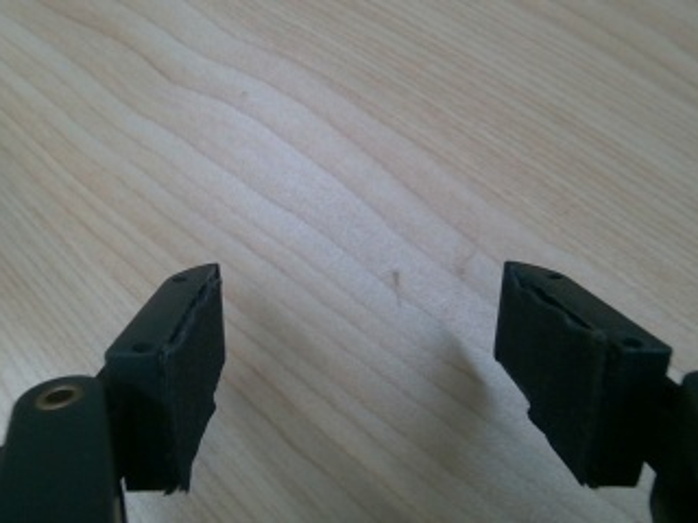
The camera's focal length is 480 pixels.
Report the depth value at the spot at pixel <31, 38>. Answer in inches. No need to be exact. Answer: It's roughly 6 inches from the lens.
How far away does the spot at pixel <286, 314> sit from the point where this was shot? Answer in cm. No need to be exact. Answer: Around 12 centimeters.
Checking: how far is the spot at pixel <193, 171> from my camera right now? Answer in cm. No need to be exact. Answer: Close to 13 centimeters.
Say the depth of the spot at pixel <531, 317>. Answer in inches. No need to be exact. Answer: 3 inches from the camera.
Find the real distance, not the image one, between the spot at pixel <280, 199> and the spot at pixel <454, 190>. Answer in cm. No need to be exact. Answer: 5 centimeters
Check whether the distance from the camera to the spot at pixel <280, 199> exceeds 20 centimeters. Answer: nope
